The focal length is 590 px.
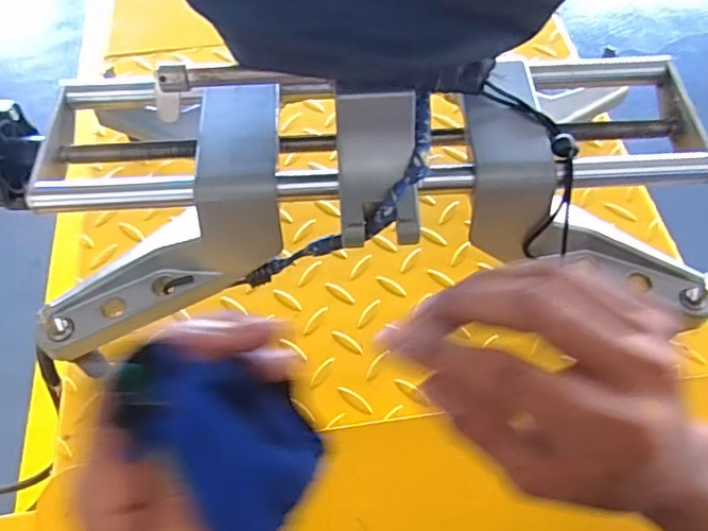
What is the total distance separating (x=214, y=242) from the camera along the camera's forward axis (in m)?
0.386

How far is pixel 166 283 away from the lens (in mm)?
402

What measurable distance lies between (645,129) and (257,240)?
273mm

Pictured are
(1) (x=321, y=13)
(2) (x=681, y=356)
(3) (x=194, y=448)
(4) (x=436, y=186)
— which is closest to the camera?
(3) (x=194, y=448)

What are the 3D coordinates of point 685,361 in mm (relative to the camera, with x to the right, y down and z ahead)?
(246, 71, 436)

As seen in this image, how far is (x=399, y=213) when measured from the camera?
35.3cm

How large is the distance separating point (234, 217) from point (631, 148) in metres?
0.386

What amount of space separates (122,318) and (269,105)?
17.0cm

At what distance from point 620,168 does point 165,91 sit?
31.5 cm

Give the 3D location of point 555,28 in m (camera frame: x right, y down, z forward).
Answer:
(0.218, -0.256, 0.634)

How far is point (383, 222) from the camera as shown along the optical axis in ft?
1.172

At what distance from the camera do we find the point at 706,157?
1.214 ft

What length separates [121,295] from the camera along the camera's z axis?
394 mm

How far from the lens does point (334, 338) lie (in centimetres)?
26.9

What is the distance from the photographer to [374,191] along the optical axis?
1.171 feet

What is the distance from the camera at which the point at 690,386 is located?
44.9 cm

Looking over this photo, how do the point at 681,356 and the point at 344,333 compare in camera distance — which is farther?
the point at 681,356

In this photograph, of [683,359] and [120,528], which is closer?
[120,528]

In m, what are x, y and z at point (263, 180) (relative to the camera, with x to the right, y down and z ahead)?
(-0.055, -0.052, 0.362)

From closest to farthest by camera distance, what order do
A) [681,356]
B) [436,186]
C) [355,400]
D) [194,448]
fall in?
[194,448]
[355,400]
[436,186]
[681,356]

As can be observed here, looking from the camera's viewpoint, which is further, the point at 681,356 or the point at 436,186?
the point at 681,356

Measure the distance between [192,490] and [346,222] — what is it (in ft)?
0.604
